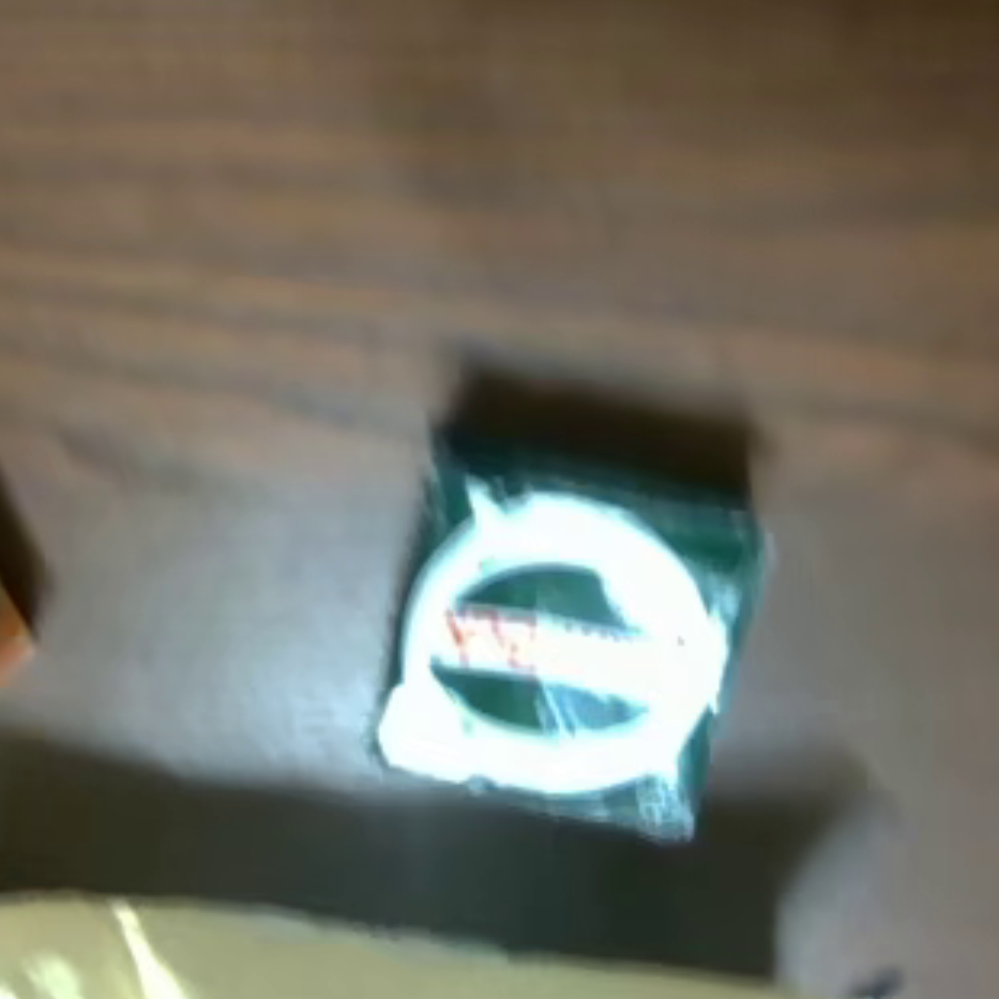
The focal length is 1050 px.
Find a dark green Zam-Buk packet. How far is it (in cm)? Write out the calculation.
Position in the image: (589, 576)
Endpoints: (404, 602), (731, 674)
Size in the image = √((731 − 404)² + (674 − 602)²) = 335 px
Real size ≈ 5.9 cm
Distance from the camera = focal length × real size ÷ size in the image = 1050 × 5.9 ÷ 335 = 18.5 cm
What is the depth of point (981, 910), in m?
0.216
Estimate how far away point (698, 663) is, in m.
0.181
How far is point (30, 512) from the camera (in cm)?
22.0
